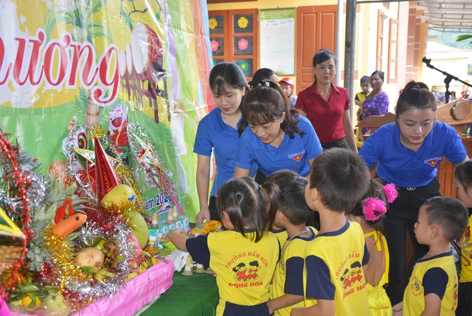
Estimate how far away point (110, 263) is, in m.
1.509
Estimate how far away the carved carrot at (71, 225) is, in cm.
139.6
